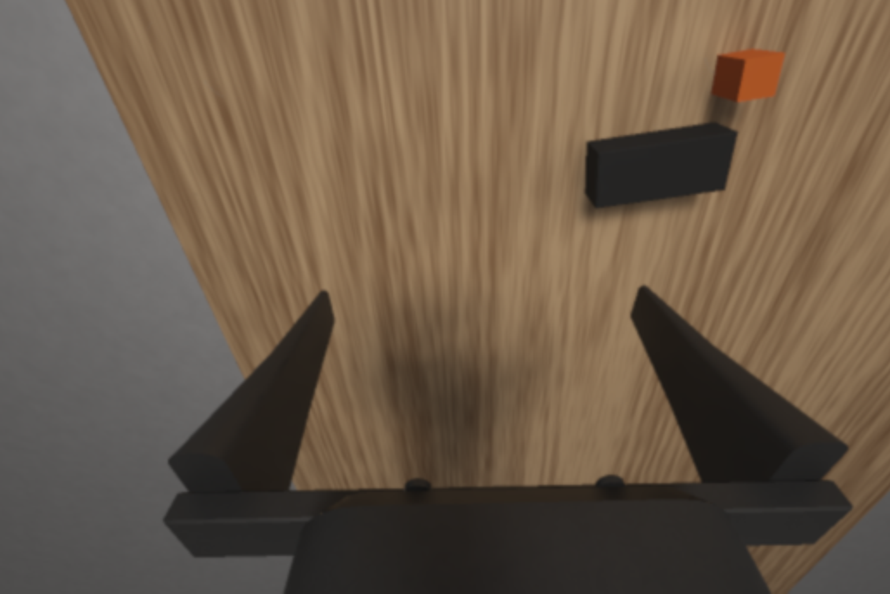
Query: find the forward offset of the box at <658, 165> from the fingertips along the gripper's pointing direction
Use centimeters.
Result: Roughly 10.9 centimetres ahead of the tips.
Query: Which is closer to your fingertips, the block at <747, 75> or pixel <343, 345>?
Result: It would be the block at <747, 75>.
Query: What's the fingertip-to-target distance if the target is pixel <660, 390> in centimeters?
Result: 29.6 centimetres from the fingertips.
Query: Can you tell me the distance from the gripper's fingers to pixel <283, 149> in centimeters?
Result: Estimated at 17.4 centimetres.
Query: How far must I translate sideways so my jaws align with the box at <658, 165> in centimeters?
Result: Roughly 10.4 centimetres right for the box at <658, 165>.
